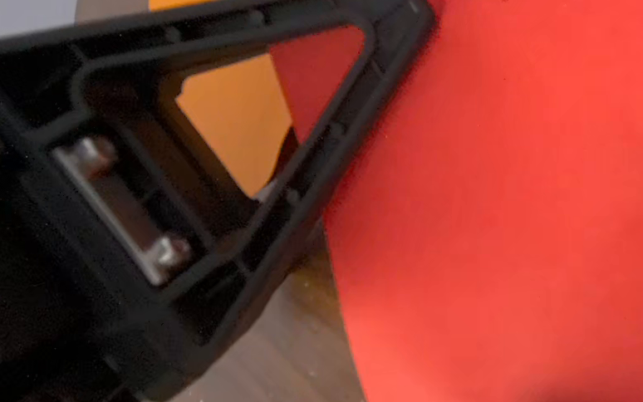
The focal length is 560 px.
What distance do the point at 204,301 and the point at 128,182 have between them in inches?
1.03

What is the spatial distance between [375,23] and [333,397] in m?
0.09

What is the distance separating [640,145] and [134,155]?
93mm

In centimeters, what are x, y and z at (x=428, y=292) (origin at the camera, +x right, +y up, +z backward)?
(2.3, -1.8, -11.5)

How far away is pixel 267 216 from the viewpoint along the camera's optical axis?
0.12m

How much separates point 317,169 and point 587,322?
0.202 feet

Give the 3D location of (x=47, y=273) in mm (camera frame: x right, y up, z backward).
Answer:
(-45, -11, -114)

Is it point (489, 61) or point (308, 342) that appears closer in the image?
point (489, 61)

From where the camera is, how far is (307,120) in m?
0.13

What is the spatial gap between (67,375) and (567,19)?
10.4 centimetres

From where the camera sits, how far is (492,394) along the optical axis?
10.0cm

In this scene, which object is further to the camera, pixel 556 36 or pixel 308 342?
pixel 308 342

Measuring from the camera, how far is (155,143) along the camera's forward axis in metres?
0.12

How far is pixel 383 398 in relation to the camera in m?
0.13

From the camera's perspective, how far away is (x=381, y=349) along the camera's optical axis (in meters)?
0.13

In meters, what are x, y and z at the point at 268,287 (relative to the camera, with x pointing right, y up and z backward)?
(-0.009, -0.016, -0.121)

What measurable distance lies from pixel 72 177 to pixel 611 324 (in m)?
0.10

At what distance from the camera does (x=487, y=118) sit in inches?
4.07

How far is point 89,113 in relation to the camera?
0.375 feet

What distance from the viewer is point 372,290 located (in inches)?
5.11
